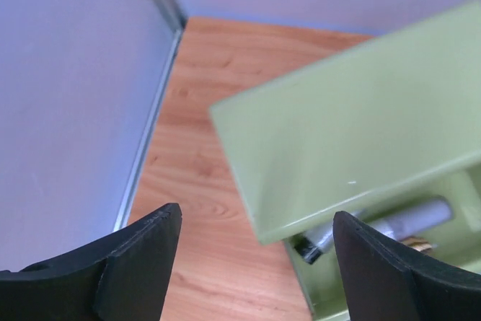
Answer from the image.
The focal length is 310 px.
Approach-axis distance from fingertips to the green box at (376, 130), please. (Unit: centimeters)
13.7

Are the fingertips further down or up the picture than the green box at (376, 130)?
down

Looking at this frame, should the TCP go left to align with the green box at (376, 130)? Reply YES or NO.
NO

